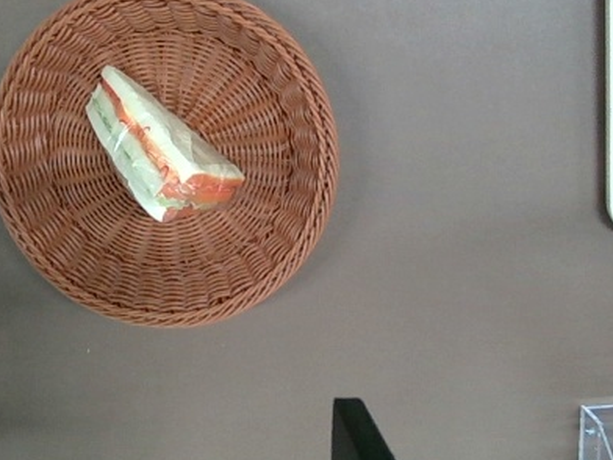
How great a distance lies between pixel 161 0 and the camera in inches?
18.27

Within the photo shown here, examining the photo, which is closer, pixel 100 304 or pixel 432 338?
pixel 100 304

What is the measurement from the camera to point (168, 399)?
2.009 feet

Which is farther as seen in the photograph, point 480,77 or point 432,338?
point 432,338

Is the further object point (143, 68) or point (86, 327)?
point (86, 327)

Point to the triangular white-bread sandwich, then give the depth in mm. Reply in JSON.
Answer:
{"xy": [160, 147], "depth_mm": 434}

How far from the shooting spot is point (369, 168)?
1.854 ft

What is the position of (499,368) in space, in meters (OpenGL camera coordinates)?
(0.190, -0.137, -0.631)

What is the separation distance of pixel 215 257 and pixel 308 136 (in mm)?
144

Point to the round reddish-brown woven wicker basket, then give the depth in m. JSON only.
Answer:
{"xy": [53, 238], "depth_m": 0.522}

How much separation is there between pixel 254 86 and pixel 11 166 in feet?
0.719

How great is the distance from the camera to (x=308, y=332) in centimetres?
60.4

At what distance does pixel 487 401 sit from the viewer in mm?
640

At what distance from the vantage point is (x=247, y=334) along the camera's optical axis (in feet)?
1.967

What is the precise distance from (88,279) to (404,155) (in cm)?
30.7

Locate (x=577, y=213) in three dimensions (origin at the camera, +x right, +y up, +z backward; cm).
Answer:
(25.2, 1.6, -59.3)

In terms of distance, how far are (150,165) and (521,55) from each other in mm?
341

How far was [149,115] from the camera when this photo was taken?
448 mm

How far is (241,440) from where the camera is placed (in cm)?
63.1
